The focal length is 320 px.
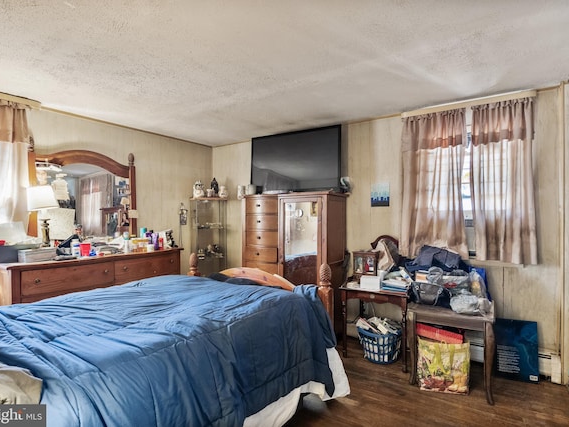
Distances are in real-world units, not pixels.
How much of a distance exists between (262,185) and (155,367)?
298 centimetres

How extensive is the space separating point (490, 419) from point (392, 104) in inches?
99.9

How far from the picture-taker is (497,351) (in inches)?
101

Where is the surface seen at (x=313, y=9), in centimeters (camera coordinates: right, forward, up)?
(15, 157, 100)

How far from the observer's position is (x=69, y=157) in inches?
130

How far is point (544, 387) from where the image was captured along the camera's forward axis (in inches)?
93.8

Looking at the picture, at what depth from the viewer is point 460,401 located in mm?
2217

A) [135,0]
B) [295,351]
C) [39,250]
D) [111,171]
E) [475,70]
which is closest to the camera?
[135,0]

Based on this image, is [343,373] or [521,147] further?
[521,147]

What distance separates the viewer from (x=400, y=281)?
287cm

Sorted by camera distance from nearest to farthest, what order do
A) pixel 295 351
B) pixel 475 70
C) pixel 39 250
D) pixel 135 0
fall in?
pixel 135 0 < pixel 295 351 < pixel 475 70 < pixel 39 250

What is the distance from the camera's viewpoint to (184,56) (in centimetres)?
208

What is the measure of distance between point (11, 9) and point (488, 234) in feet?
11.5

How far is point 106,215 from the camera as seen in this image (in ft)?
11.8

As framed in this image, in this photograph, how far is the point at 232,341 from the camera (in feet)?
5.15

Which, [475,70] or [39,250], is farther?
[39,250]

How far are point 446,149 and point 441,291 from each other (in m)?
1.30

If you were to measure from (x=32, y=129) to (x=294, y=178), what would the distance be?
8.44ft

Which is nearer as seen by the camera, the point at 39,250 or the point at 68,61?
the point at 68,61

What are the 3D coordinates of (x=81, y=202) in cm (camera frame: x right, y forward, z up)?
(-209, 340, 11)

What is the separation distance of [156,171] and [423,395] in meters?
3.67

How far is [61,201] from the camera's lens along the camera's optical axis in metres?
3.26

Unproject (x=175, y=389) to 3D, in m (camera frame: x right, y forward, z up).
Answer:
(-0.42, 1.27, -0.69)
